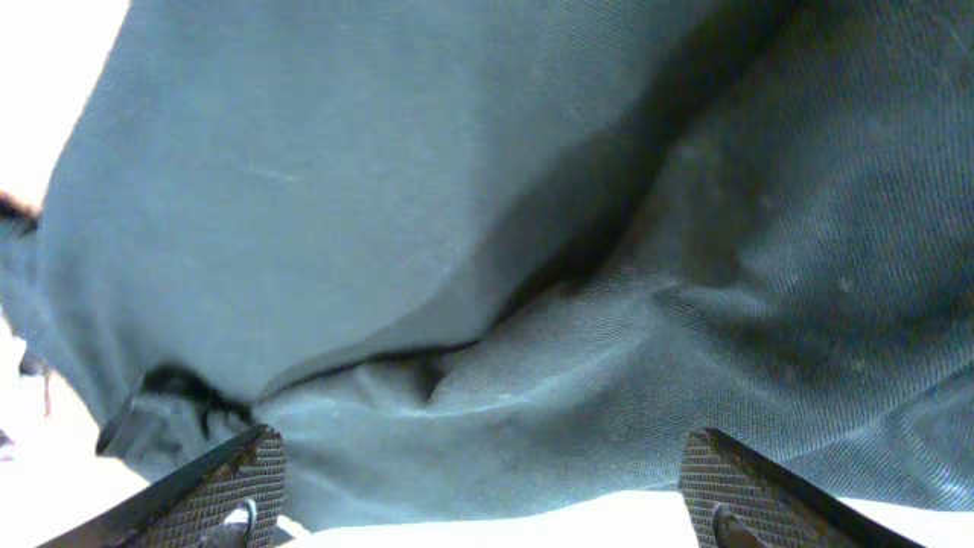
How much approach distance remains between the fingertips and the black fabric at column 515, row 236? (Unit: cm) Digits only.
7.6
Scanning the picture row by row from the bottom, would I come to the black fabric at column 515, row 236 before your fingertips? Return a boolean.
false
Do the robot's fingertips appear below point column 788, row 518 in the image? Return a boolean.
false
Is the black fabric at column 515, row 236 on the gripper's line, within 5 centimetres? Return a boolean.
true
